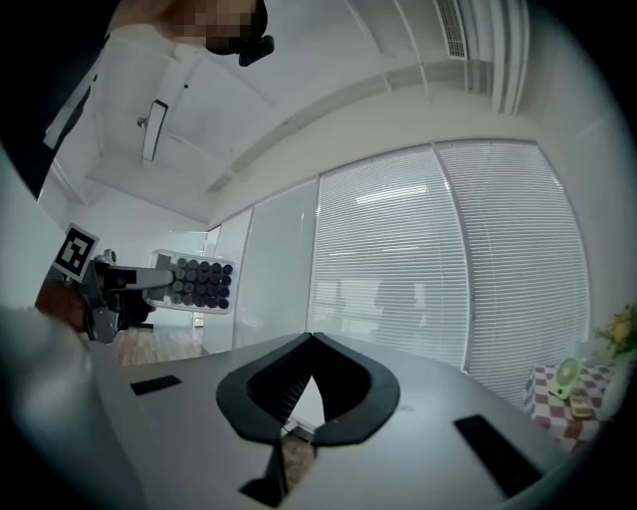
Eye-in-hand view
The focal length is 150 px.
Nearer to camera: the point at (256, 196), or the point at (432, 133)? point at (432, 133)
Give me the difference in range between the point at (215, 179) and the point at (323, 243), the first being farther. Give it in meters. 1.40
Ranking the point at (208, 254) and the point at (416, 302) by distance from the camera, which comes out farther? point at (208, 254)
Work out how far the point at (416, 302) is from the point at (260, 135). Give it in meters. 2.74
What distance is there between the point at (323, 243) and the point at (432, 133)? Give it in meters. 1.32
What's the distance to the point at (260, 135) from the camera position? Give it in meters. 1.83
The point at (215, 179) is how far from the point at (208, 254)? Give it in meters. 1.56
